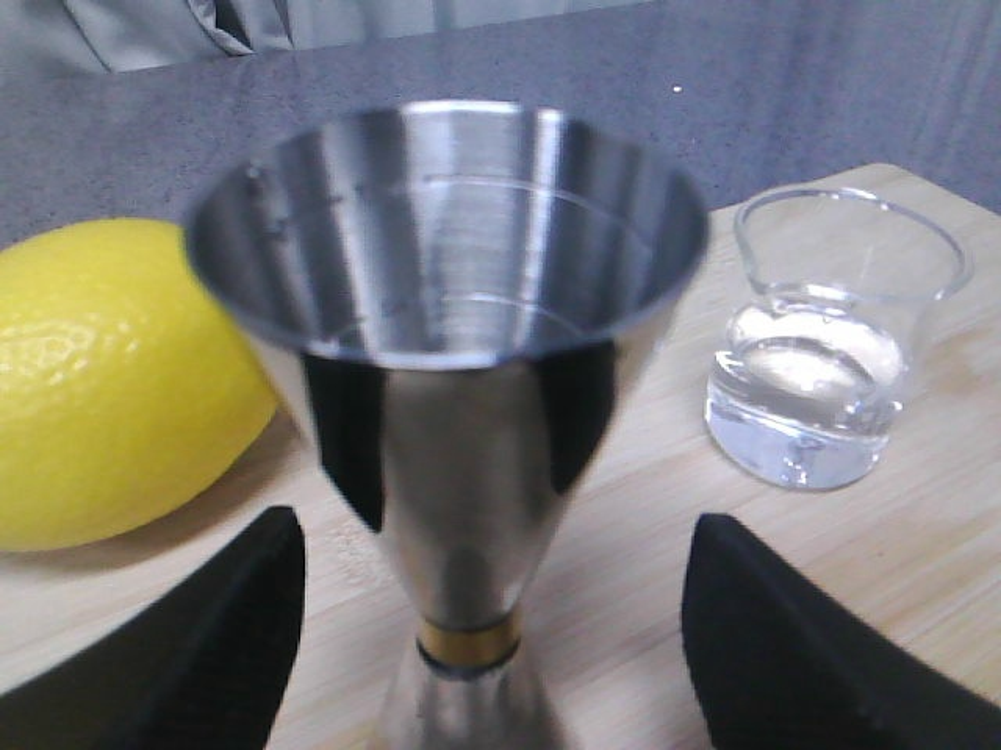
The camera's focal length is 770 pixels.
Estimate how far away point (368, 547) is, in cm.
18.1
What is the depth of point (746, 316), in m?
0.186
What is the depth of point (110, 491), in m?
0.155
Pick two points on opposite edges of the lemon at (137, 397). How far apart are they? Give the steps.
Real span: about 6.7 cm
Opposite edges: (137, 219), (137, 525)
Span in pixels = 525 - 219 = 306 px
